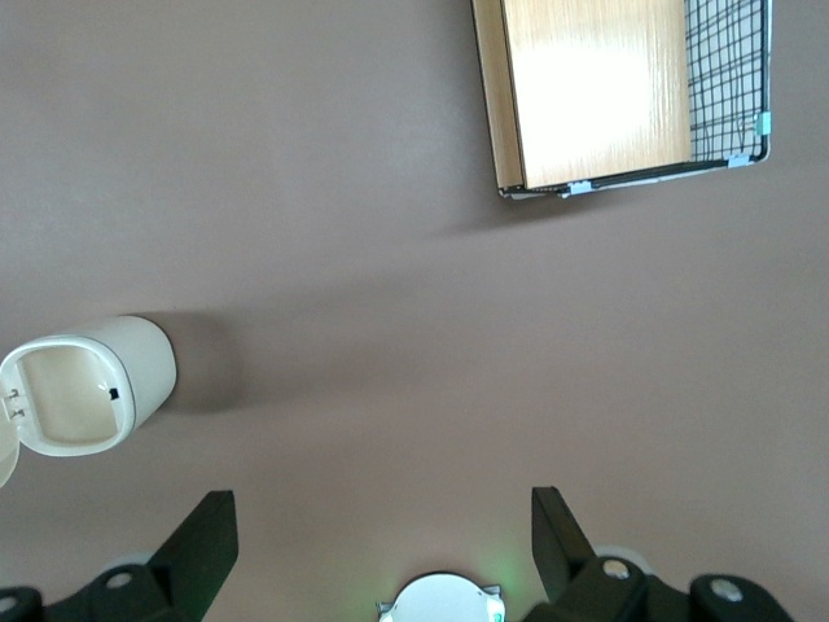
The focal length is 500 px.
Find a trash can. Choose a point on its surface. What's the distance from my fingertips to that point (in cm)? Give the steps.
Where the fingertips would meet: pixel (389, 483), depth ≈ 15.5 cm
Trash can: pixel (79, 388), depth ≈ 54.7 cm
Ahead = object depth − fingertip depth = 54.7 − 15.5 = 39.2 cm
Right of the fingertips ≈ -36.7 cm
Down from the fingertips ≈ 3.1 cm
Total distance = √(ahead² + right² + down²) = √(39.2² + (-36.7)² + 3.1²) = 53.8 cm
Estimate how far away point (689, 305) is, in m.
0.654
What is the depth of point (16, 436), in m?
0.517
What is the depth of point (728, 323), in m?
0.661
